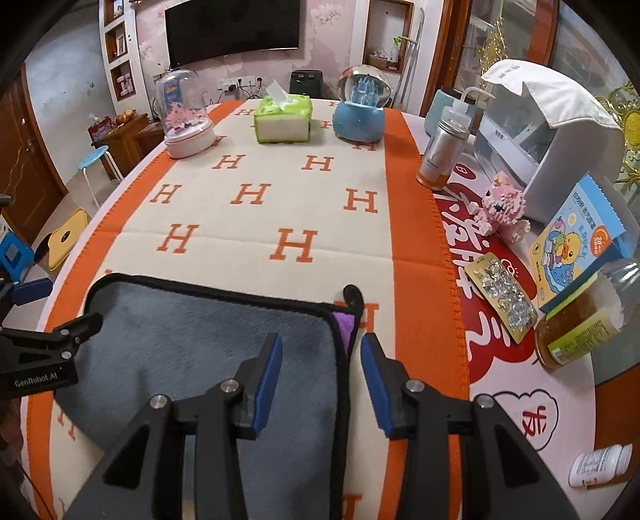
Prompt: How far does the camera sit from the towel at column 191, row 352 in inches?
Response: 7.3 inches

Prompt: Next, the distance between the towel at column 191, row 352 and the purple underside at column 344, row 323. Report lengths in inches.
Response: 5.4 inches

Prompt: Is the pink block toy at column 500, row 207 set back farther from the camera than the purple underside at column 344, row 323?
Response: yes

Prompt: is the metal bottle at column 443, row 155 closer than 20 inches to the camera
Response: yes

